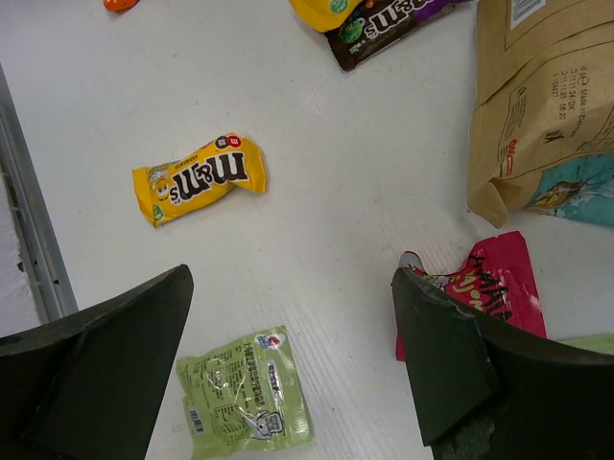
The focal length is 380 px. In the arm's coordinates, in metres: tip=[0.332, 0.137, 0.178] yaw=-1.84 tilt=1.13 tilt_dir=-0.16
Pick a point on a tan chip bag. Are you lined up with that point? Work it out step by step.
Tan chip bag: pixel (542, 126)
Where the gripper would land if it went straight down: (344, 300)
Error right in the image: about 0.120 m
Error up in the image: about 0.084 m
Image right, in the arm's axes = (cos(yaw), sin(yaw)) = (cos(-1.84), sin(-1.84)) = (-0.266, -0.964)
Image up, in the arm's axes = (-sin(yaw), cos(yaw)) = (0.964, -0.266)
Move = error right * image right + error up * image up = 0.120 * (-0.266, -0.964) + 0.084 * (0.964, -0.266) = (0.049, -0.138) m
Target = tip + move = (0.332, 0.137) + (0.049, -0.138) = (0.381, -0.001) m
Distance to move = sqrt(0.049^2 + (-0.138)^2) = 0.146 m
Lined up (within 0.02 m)? 0.146 >= 0.02, so no
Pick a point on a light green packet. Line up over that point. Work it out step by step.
Light green packet: pixel (244, 404)
Where the gripper would land if it went straight down: (344, 300)
Error right in the image: about -0.079 m
Error up in the image: about -0.081 m
Image right, in the arm's axes = (cos(yaw), sin(yaw)) = (cos(-1.84), sin(-1.84)) = (-0.266, -0.964)
Image up, in the arm's axes = (-sin(yaw), cos(yaw)) = (0.964, -0.266)
Move = error right * image right + error up * image up = -0.079 * (-0.266, -0.964) + (-0.081) * (0.964, -0.266) = (-0.057, 0.098) m
Target = tip + move = (0.332, 0.137) + (-0.057, 0.098) = (0.275, 0.235) m
Distance to move = sqrt((-0.057)^2 + 0.098^2) = 0.113 m
Lined up to begin with (within 0.02 m)? 0.113 >= 0.02, so no
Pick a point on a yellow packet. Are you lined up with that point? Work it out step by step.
Yellow packet: pixel (174, 189)
Where the gripper would land if it went straight down: (344, 300)
Error right in the image: about -0.150 m
Error up in the image: about 0.099 m
Image right, in the arm's axes = (cos(yaw), sin(yaw)) = (cos(-1.84), sin(-1.84)) = (-0.266, -0.964)
Image up, in the arm's axes = (-sin(yaw), cos(yaw)) = (0.964, -0.266)
Move = error right * image right + error up * image up = -0.150 * (-0.266, -0.964) + 0.099 * (0.964, -0.266) = (0.135, 0.118) m
Target = tip + move = (0.332, 0.137) + (0.135, 0.118) = (0.467, 0.255) m
Distance to move = sqrt(0.135^2 + 0.118^2) = 0.179 m
Lined up (within 0.02 m)? 0.179 >= 0.02, so no
